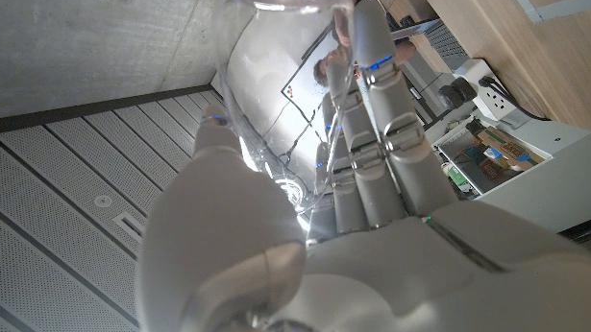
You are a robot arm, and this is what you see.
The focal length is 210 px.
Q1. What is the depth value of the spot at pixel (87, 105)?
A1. 143.9cm.

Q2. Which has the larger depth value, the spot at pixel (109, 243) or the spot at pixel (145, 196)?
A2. The spot at pixel (145, 196).

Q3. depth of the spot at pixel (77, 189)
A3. 111.5cm.

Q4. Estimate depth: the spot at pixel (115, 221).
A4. 114.4cm.

